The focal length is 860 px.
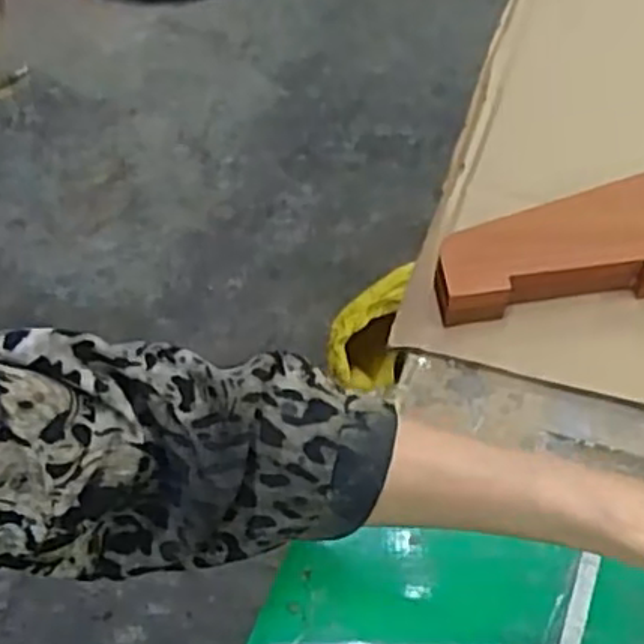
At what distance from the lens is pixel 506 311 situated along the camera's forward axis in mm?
548

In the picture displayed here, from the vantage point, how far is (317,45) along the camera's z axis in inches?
74.45

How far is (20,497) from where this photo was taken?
287 mm

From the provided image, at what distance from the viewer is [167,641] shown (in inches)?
42.88

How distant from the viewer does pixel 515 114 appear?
0.670 metres

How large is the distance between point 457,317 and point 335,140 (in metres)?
1.226

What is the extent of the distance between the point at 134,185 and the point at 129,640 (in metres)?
0.856

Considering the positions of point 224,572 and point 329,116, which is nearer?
point 224,572

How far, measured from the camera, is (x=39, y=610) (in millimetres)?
1118

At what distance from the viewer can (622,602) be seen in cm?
43.8

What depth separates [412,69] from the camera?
1.846 meters

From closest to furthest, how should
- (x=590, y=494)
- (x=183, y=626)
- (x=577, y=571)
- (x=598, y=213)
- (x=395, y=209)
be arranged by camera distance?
(x=590, y=494) < (x=577, y=571) < (x=598, y=213) < (x=183, y=626) < (x=395, y=209)

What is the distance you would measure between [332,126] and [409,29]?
0.312m

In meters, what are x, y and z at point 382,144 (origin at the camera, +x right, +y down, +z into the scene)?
(0.113, -0.327, 1.696)

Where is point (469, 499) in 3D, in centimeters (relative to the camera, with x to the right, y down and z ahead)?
(6.0, 7.3, 34.7)

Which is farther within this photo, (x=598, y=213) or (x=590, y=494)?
(x=598, y=213)

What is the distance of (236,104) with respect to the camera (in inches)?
68.78

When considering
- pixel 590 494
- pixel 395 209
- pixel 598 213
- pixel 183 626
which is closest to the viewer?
pixel 590 494

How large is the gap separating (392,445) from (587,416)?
21.1 cm

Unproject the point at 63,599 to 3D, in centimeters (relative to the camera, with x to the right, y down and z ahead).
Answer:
(-35.4, 37.9, 112.9)

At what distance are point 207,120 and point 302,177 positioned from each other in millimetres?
227

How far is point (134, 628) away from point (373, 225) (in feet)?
2.663
